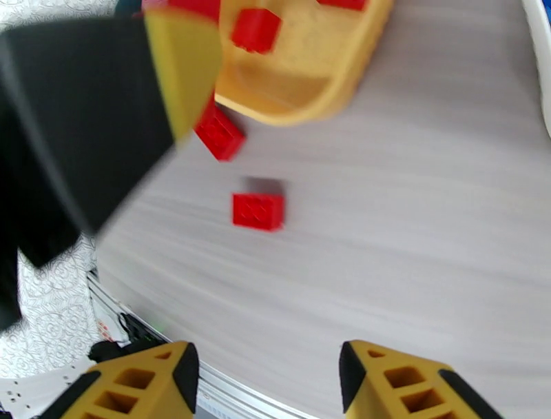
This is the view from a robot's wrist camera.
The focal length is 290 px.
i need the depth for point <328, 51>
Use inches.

8.9 in

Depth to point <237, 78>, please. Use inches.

10.9 in

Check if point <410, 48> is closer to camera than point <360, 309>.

Yep

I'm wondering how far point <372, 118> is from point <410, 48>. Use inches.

2.9 in

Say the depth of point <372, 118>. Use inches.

8.7 in

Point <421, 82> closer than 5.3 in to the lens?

Nope

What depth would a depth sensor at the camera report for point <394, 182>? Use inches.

8.7 in

